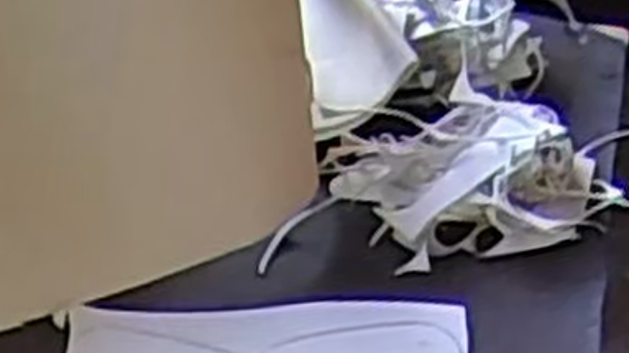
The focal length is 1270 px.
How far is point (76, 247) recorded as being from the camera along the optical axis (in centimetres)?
53.9

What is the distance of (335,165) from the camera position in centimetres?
54.2

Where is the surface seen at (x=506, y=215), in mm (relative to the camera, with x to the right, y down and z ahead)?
(76, 16, 505)

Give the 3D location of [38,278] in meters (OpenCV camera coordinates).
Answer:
(-0.119, 0.044, 0.543)

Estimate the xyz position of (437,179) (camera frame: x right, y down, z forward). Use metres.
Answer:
(0.050, 0.001, 0.515)

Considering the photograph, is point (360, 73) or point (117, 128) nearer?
point (117, 128)

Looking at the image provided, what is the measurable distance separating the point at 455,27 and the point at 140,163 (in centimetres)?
15.2

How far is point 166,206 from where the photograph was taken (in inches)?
21.29

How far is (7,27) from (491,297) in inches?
8.20

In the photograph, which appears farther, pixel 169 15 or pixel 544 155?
pixel 544 155

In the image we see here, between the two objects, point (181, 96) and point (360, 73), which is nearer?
point (181, 96)

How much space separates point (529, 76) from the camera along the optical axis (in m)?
0.579

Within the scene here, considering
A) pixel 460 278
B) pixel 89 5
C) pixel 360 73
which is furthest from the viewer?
pixel 360 73

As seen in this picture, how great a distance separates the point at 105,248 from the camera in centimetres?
54.6

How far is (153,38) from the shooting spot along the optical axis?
0.469m

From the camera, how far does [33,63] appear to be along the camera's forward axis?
0.463m

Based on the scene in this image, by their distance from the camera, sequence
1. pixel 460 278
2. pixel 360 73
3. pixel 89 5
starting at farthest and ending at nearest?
pixel 360 73, pixel 460 278, pixel 89 5

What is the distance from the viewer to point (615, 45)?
63.4 cm

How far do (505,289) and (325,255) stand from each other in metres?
0.074

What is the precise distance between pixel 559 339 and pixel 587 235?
0.186 feet

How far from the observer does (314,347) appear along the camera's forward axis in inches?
18.50

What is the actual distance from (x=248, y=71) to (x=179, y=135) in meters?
0.039

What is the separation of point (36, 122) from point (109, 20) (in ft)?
0.178
